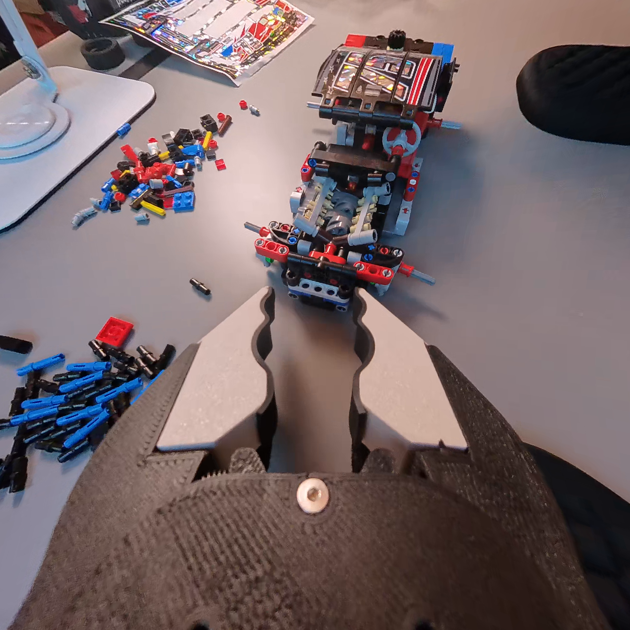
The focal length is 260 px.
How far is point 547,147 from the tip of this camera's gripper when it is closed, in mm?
255

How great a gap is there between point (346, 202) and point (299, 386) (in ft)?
0.393

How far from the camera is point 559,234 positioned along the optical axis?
0.193 meters

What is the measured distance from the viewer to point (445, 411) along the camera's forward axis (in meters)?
0.071

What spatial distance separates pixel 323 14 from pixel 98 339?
18.86 inches

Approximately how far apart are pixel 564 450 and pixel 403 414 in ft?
0.435

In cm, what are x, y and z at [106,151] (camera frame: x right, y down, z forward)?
(-19.8, -15.5, 25.1)

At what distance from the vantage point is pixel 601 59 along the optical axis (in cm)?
24.7

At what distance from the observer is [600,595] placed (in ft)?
0.328

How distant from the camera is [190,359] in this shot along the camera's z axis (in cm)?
8.7

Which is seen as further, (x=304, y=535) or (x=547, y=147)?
(x=547, y=147)

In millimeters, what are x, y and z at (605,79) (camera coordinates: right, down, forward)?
(257, -208, 234)

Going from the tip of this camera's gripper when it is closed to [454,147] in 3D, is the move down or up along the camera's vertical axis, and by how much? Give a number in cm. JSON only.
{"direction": "up", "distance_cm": 13.5}

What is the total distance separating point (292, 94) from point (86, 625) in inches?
14.50

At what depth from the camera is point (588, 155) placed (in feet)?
0.738

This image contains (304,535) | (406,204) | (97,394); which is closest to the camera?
(304,535)

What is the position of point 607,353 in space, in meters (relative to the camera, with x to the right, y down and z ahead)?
(0.173, 0.023, 0.156)

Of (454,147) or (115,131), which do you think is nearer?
(454,147)

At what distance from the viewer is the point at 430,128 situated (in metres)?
0.248

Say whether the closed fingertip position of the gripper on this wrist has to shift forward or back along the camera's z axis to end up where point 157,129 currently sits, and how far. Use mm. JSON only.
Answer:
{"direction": "forward", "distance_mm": 110}

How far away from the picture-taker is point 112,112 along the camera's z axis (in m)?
0.270

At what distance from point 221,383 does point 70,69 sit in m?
0.463

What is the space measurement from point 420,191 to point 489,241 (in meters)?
0.067

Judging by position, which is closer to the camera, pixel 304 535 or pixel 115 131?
pixel 304 535

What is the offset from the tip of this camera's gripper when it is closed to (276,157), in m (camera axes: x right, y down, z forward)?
(-0.035, -0.128, 0.087)

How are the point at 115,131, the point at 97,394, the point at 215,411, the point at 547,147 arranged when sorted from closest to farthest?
the point at 215,411 < the point at 97,394 < the point at 547,147 < the point at 115,131

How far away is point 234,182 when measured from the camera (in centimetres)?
22.8
